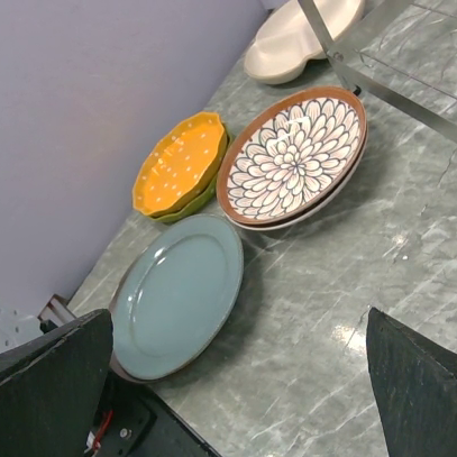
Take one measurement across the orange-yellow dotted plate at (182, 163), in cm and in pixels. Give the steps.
Physical size: about 18.8 cm
Opposite edges: (138, 209), (222, 125)
Size in the image = sqrt((222 - 138)^2 + (209 - 125)^2) = 119 px
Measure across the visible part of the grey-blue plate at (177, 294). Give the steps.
Physical size: about 21.7 cm
Opposite edges: (122, 368), (230, 224)
Size in the image = sqrt((230 - 122)^2 + (368 - 224)^2) = 180 px
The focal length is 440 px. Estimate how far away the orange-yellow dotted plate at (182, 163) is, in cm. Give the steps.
Distance from the camera = focal length * physical size / size in the image = 440 * 18.8 / 119 = 69.5 cm
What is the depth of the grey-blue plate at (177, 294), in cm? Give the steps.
Distance from the camera = focal length * physical size / size in the image = 440 * 21.7 / 180 = 53.0 cm
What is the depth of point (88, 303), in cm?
71.3
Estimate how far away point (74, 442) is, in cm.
11.9
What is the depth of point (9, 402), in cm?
8.8
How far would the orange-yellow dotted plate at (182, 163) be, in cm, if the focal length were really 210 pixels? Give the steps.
Distance from the camera = focal length * physical size / size in the image = 210 * 18.8 / 119 = 33.2 cm
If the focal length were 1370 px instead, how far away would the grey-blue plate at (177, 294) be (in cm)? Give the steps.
Distance from the camera = focal length * physical size / size in the image = 1370 * 21.7 / 180 = 165.2 cm
